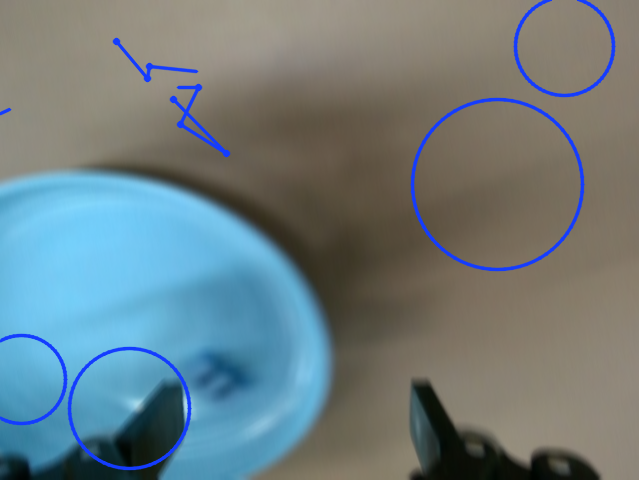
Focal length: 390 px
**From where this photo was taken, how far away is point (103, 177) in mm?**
150

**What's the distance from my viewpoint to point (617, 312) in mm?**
223

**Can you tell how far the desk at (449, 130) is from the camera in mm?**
174

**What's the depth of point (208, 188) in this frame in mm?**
179

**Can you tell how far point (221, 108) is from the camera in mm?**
165

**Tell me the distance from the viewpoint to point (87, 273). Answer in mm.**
191

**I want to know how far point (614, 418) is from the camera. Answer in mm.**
260

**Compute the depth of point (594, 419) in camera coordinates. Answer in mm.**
260

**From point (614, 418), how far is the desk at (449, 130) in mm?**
236

